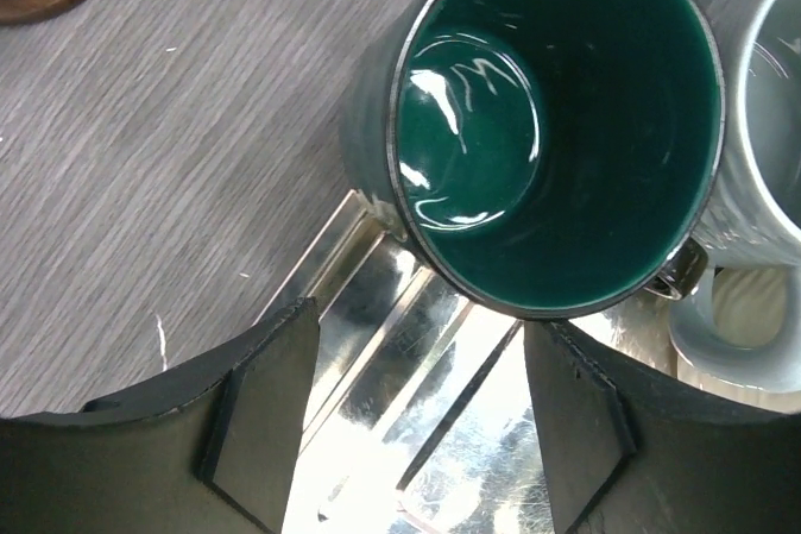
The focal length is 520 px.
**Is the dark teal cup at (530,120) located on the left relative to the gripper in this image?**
no

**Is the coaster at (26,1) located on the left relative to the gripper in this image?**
yes

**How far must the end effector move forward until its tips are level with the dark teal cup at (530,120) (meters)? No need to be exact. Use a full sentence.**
The gripper's remaining advance to be level with the dark teal cup at (530,120) is 0.08 metres.

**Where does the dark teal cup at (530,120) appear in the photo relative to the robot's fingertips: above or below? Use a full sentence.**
The dark teal cup at (530,120) appears above the robot's fingertips in the photo.

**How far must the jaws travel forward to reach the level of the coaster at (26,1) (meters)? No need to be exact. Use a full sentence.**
The forward offset of the coaster at (26,1) from the gripper's fingertips along the gripper's pointing direction is 0.10 metres.

